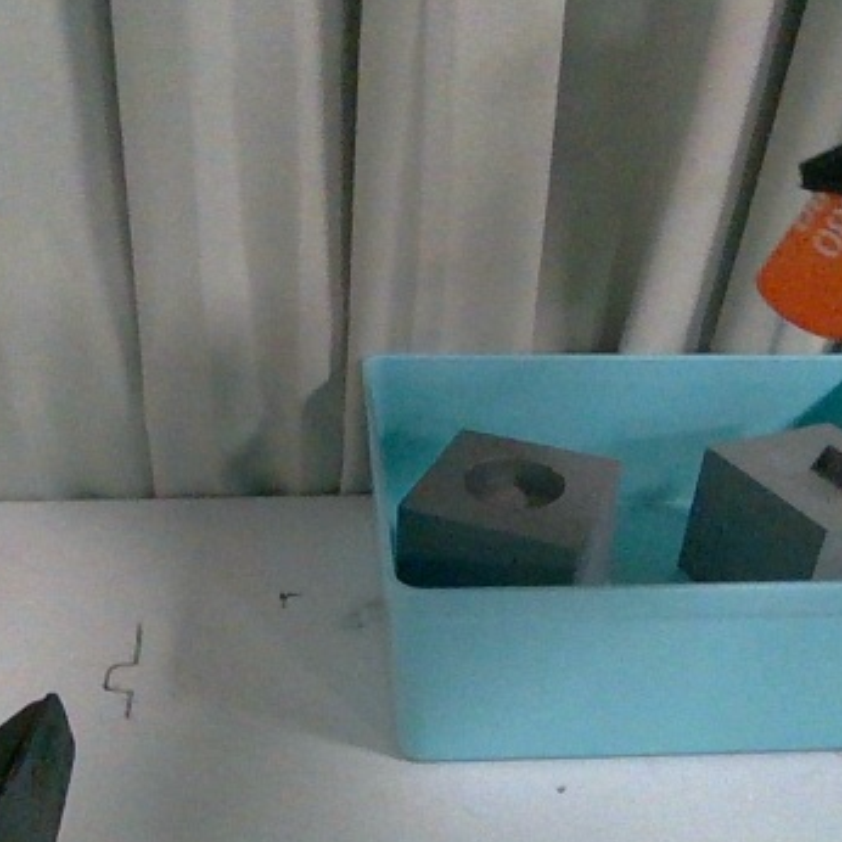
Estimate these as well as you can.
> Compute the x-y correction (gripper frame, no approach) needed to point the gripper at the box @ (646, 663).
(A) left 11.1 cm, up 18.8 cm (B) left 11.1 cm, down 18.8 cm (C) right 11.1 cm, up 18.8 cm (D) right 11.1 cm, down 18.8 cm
(D) right 11.1 cm, down 18.8 cm
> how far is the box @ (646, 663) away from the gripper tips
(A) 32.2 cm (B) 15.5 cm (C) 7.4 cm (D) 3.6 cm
(A) 32.2 cm
